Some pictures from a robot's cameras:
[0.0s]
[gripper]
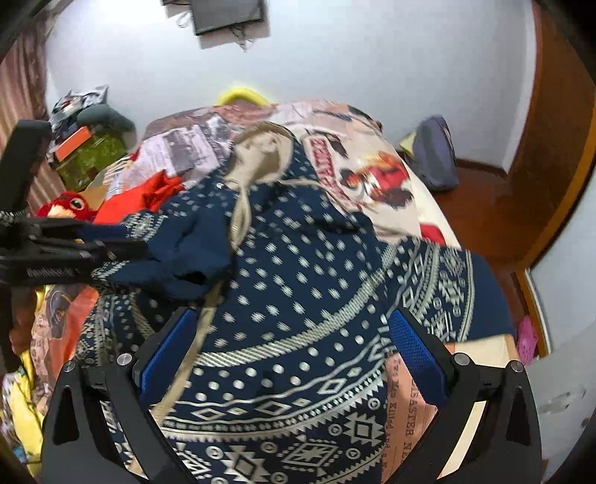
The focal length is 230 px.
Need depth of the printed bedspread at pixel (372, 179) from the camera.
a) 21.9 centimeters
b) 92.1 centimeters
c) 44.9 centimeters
c)
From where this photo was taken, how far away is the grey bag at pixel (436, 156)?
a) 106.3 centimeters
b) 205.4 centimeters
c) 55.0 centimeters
a)
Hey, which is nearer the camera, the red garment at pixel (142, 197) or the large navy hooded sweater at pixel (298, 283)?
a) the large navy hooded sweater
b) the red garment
a)
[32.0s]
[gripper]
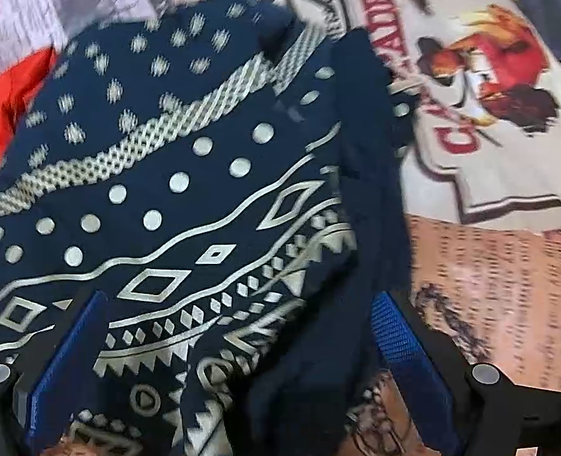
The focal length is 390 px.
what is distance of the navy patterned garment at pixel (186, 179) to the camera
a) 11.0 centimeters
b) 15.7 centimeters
b)
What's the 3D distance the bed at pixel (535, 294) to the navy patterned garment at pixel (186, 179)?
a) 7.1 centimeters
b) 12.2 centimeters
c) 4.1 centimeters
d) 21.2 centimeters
d)
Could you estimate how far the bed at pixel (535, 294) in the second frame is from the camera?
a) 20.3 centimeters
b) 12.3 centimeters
a)
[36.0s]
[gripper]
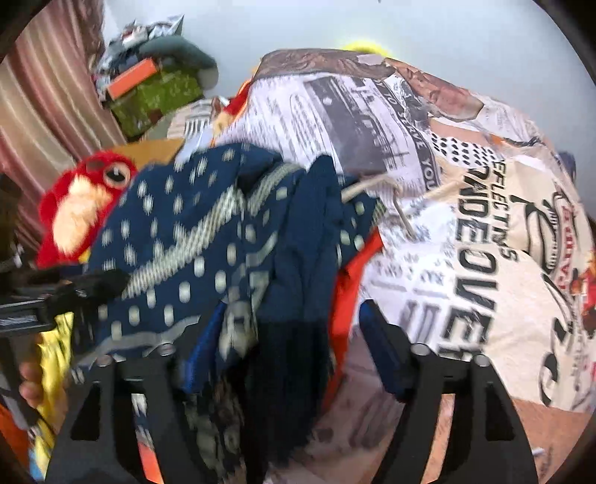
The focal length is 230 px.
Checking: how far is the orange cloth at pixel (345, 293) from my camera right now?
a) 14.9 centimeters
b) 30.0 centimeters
a)
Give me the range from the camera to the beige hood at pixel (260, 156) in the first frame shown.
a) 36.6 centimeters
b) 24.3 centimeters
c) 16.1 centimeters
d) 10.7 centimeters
a)
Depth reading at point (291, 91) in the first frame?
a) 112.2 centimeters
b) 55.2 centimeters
a)
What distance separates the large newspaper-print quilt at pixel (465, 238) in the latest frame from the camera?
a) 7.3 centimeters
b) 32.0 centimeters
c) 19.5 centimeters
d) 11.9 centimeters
c)
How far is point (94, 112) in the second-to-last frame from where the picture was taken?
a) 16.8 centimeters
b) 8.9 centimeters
a)
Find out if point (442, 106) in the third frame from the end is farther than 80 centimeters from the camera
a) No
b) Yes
b)
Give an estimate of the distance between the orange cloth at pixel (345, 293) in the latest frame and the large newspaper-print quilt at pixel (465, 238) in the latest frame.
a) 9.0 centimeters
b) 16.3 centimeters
b)
